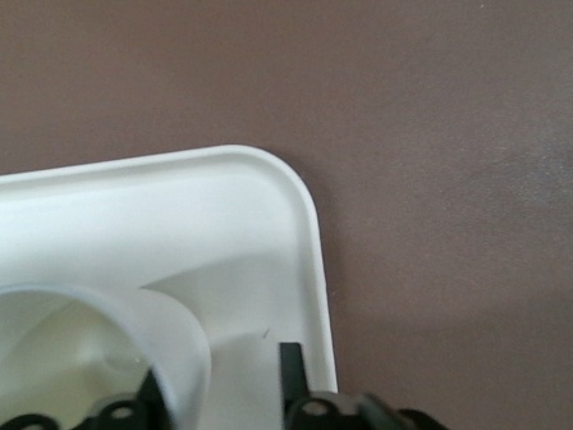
- Compute the norm of the vector from the cup @ (40, 353) to the surface at (412, 291). (Unit: inches)
- 5.6 inches.
- For my depth test, please say which of the surface at (159, 234) and the cup @ (40, 353) is the farther object.
- The surface at (159, 234).
- The surface at (498, 145) is less than 20 inches from camera, true?
- Yep.
- Along the viewing direction, how far away is the surface at (412, 291) (inches)?
- 7.9 inches.
- Distance of the surface at (527, 370) from the lens (inches)?
- 7.7 inches.
